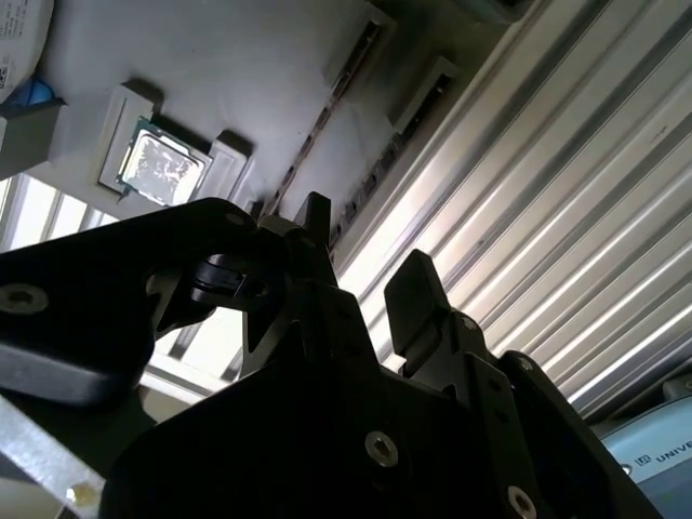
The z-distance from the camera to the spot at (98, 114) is 204 millimeters.
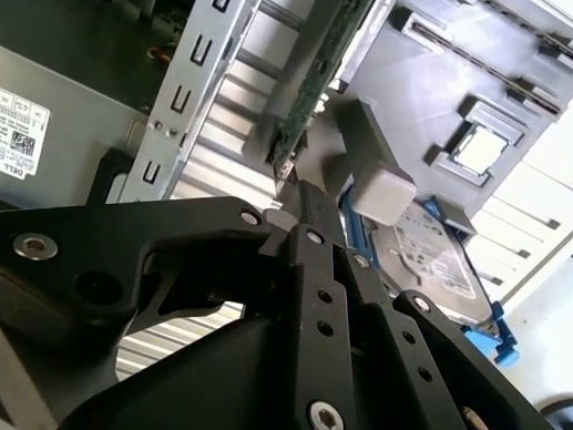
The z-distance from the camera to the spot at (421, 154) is 370 millimeters.
